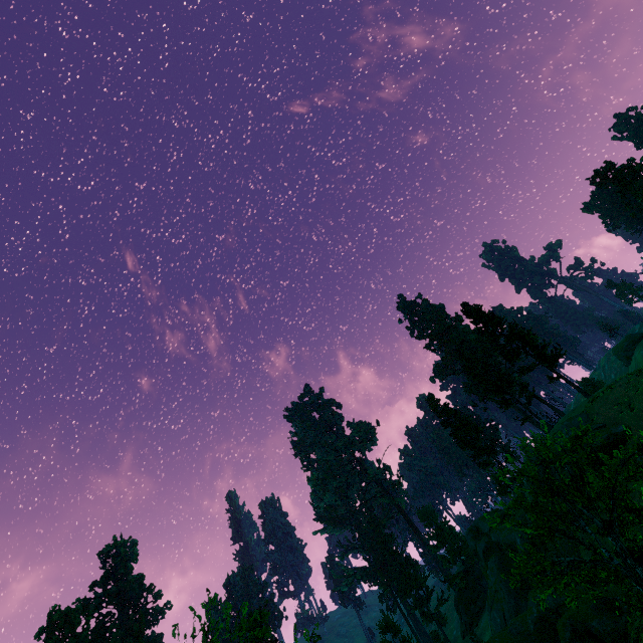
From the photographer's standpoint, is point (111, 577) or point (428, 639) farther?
point (111, 577)

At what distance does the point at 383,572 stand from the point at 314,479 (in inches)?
895

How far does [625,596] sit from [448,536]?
40486mm

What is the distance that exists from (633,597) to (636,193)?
171 feet

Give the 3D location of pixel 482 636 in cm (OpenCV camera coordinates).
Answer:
(2371, 4632, 4728)

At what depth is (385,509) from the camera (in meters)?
77.4

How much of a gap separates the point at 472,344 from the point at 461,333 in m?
3.05

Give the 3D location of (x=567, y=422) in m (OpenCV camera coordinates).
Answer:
(22.54, 9.26, 29.50)

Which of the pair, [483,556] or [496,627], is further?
[483,556]

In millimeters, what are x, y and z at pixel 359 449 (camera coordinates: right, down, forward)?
(9243, 31427, 78875)

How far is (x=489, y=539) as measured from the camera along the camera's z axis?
129 feet

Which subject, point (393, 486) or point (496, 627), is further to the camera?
point (393, 486)

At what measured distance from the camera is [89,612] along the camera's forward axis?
2373 inches

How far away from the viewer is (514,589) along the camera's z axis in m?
32.7

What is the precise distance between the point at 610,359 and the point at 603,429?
204ft

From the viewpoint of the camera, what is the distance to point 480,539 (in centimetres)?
4094

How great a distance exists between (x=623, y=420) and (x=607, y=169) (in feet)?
137

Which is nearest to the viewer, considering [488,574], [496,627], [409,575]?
[496,627]

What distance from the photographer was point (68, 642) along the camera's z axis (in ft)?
186

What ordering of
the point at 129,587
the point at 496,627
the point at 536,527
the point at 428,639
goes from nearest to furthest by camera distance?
the point at 536,527 → the point at 496,627 → the point at 428,639 → the point at 129,587

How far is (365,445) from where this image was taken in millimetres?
75625

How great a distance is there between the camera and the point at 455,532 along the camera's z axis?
5878cm

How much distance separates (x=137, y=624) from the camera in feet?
208
